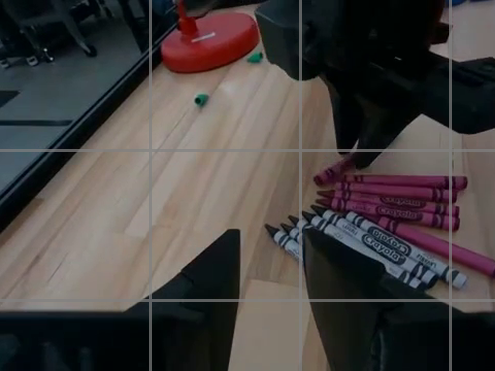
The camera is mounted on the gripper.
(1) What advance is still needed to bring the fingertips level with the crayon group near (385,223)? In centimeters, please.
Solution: about 10.1cm
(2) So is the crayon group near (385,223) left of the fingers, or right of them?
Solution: right
